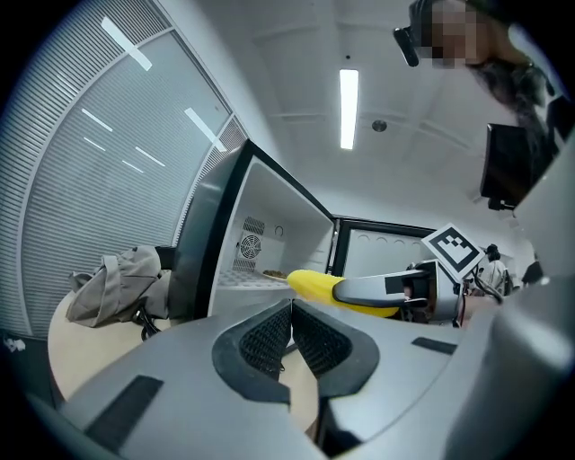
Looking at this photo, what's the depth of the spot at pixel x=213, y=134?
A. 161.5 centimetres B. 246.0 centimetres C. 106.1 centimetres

C.

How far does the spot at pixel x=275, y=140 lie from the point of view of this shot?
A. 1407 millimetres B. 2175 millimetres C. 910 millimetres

B.

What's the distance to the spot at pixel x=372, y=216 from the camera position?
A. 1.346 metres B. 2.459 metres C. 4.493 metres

B.

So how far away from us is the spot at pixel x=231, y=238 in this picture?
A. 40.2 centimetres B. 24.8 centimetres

A.

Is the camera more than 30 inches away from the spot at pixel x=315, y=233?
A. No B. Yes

A.

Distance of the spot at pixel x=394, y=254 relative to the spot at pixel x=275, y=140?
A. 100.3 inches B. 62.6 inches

A.

